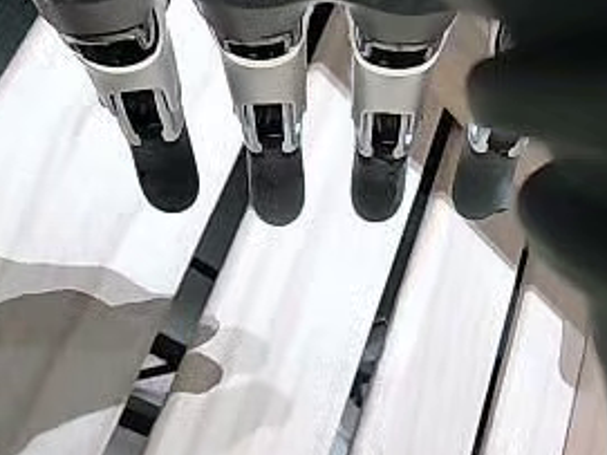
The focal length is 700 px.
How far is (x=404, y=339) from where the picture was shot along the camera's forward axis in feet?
0.86

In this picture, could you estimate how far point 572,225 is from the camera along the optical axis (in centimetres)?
6.5

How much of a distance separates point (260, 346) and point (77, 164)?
3.01 inches

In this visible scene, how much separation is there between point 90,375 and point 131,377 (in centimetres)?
1.2

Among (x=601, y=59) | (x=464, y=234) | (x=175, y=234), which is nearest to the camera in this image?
(x=601, y=59)

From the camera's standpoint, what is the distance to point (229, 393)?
21.3 centimetres

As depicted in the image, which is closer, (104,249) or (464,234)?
(104,249)

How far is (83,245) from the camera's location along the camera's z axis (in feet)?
0.64

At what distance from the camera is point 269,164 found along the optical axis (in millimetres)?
169

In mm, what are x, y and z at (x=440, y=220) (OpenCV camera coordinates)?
(56, -2, 290)

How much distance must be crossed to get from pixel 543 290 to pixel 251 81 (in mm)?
220

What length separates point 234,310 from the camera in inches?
8.72

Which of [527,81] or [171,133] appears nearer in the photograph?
[527,81]

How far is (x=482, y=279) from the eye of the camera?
0.30 metres

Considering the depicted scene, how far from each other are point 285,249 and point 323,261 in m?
0.02

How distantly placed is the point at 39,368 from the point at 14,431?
17 mm

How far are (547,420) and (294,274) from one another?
6.04 inches

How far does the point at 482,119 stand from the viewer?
6.9cm

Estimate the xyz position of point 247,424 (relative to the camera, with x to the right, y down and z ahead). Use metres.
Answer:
(-0.018, 0.062, 0.214)

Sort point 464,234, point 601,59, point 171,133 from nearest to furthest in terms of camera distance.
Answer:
point 601,59
point 171,133
point 464,234

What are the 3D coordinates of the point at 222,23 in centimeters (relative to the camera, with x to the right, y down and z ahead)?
(-1.4, -3.5, 13.3)

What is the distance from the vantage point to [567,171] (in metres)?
0.07
